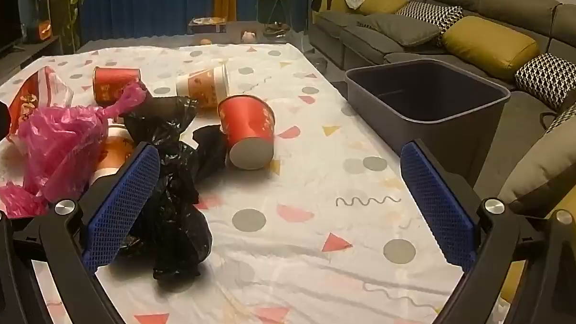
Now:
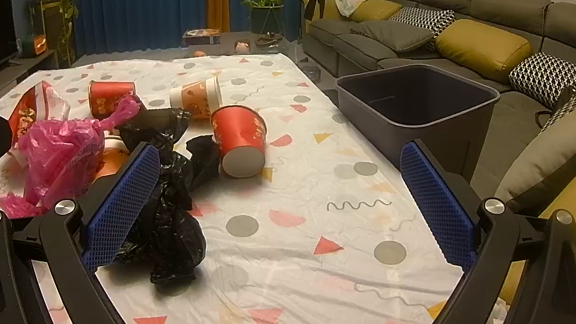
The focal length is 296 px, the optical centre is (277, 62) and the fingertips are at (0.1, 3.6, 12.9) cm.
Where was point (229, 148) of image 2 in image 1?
[237, 139]
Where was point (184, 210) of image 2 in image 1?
[190, 203]
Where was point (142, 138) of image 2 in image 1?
[147, 127]
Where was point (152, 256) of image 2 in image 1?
[155, 250]
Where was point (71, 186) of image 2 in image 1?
[72, 176]
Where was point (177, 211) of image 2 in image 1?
[183, 204]
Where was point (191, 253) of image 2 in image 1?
[196, 249]
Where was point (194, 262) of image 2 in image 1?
[199, 258]
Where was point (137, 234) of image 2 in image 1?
[139, 228]
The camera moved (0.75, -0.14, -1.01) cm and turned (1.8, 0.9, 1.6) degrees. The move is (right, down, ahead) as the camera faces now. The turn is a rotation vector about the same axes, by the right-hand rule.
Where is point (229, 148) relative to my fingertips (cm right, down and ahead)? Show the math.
In image 1: (237, 139)
Lens distortion: small
With the camera's turn undone = (237, 139) rotated by (-1.8, -0.9, -1.6) degrees = (234, 150)
Shift in x = 234 - 229 = 5 px, too small to triangulate
Depth by eye ≈ 31.8 cm
Right of the camera ≈ -5.3 cm
Down from the camera ≈ 9.6 cm
From the fingertips = (right, down, depth) - fingertips = (-5.3, 9.6, 31.8) - (0.1, 3.6, 12.9) = (-5.4, 6.0, 18.9) cm
If I closed now, would that point be between the fingertips? no
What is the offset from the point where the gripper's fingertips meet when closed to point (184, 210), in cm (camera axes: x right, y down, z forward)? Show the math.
In image 1: (190, 203)
Lens distortion: too large to triangulate
Depth by eye ≈ 20.8 cm
Right of the camera ≈ -7.4 cm
Down from the camera ≈ 11.9 cm
From the fingertips = (right, down, depth) - fingertips = (-7.4, 11.9, 20.8) - (0.1, 3.6, 12.9) = (-7.5, 8.3, 7.9) cm
If I closed now, would that point be between the fingertips? no
